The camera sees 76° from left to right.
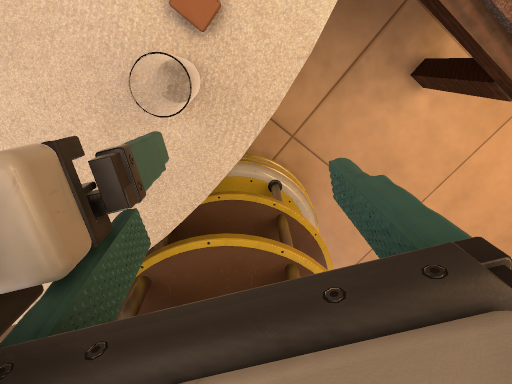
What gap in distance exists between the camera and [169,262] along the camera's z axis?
65.2 cm

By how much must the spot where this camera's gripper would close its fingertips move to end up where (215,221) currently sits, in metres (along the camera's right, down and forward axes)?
(-0.098, 0.072, 0.691)

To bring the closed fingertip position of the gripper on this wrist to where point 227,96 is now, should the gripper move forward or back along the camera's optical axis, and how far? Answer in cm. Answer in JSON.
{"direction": "forward", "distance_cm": 25.5}

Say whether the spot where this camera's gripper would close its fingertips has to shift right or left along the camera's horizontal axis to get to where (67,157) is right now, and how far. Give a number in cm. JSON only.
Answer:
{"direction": "left", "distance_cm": 6.5}

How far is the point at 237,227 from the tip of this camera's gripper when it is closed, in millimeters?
705

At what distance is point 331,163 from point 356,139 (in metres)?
1.143

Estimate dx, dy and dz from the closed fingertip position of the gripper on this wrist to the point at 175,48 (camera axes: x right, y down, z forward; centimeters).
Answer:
(-9.2, -18.9, 23.2)

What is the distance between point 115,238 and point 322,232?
51.35 inches

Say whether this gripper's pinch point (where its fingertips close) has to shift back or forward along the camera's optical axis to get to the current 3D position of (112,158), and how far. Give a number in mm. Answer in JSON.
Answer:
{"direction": "back", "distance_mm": 46}

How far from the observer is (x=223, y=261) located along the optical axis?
2.142 feet

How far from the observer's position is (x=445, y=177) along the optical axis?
4.307ft

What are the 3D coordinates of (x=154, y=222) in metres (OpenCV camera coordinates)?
(-0.158, 0.047, 0.509)

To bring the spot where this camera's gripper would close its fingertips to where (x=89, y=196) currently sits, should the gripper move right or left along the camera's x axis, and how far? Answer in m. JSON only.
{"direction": "left", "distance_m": 0.062}

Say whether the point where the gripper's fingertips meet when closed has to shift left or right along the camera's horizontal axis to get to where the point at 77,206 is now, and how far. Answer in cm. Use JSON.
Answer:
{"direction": "left", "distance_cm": 6.0}

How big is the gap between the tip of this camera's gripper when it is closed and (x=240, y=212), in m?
0.685

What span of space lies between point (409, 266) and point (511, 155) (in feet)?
5.118

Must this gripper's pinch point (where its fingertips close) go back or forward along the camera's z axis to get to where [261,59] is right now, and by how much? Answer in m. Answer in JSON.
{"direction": "forward", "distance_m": 0.239}

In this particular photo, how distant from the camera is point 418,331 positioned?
0.054m

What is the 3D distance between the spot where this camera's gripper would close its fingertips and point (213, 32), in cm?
30.9

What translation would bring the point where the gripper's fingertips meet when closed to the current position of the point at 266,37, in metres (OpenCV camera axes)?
(0.024, -0.202, 0.229)
